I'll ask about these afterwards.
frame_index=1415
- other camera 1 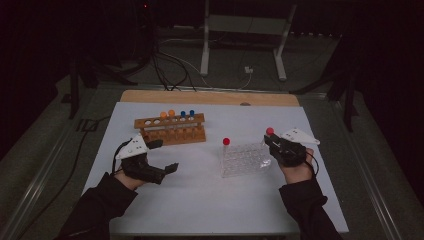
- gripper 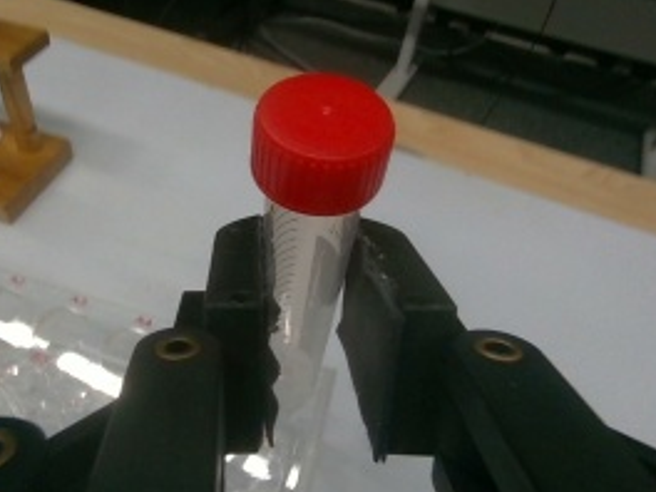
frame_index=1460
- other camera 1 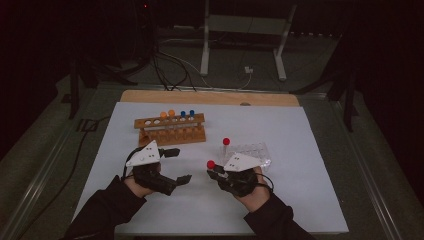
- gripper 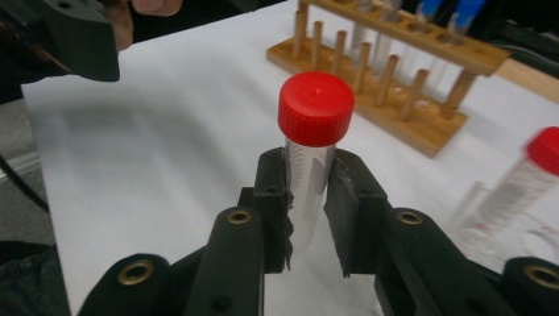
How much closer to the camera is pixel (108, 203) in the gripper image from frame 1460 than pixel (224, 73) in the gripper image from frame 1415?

8.7 inches

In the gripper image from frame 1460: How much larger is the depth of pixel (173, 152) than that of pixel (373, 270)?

7.8 inches

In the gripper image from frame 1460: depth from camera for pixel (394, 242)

2.6 inches

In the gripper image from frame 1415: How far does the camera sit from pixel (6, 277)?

6.8 inches

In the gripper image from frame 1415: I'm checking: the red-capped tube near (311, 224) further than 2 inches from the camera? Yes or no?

Yes

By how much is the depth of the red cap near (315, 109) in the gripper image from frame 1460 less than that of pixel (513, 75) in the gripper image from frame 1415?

70.1 inches

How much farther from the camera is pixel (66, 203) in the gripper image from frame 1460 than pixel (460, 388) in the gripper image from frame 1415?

6.7 inches

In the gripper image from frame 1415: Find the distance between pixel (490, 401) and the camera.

2.6 inches

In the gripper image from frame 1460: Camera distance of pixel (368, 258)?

3.2 inches

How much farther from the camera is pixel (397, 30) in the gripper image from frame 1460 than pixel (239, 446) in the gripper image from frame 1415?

7.2 inches

